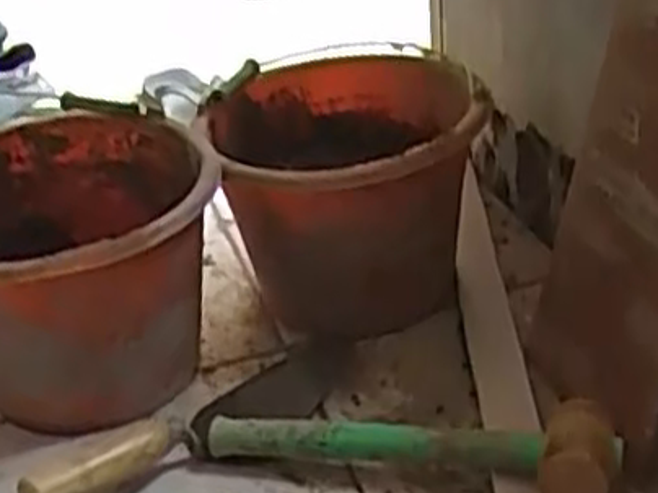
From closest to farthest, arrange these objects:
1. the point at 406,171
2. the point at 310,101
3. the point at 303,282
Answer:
the point at 406,171 → the point at 303,282 → the point at 310,101

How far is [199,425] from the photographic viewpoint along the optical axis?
0.934 metres

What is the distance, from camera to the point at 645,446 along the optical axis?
812 millimetres

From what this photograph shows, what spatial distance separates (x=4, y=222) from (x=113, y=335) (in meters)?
0.225

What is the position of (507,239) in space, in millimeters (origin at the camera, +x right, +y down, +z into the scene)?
(196, -7, 1186)

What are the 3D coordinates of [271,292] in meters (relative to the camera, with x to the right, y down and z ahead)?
(-0.059, 0.047, 1.109)

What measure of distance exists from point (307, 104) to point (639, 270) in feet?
1.648

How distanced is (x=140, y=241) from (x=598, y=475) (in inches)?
14.91

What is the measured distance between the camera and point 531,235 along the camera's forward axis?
1180mm

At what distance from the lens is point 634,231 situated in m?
0.795

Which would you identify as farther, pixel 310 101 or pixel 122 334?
pixel 310 101

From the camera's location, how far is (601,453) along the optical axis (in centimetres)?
72.1

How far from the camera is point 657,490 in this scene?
82.7 cm

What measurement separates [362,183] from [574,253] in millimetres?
184

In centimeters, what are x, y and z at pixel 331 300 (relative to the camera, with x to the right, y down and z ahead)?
(0.2, 5.4, 108.7)

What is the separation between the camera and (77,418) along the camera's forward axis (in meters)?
0.918

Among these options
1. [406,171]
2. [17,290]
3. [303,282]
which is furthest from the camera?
[303,282]

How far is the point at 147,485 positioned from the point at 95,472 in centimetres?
7.8

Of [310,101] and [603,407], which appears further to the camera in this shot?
[310,101]

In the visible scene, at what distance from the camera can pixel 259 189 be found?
95.8cm

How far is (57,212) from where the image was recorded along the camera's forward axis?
3.442 ft

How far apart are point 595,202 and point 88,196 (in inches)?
19.47

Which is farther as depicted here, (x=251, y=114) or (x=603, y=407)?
(x=251, y=114)
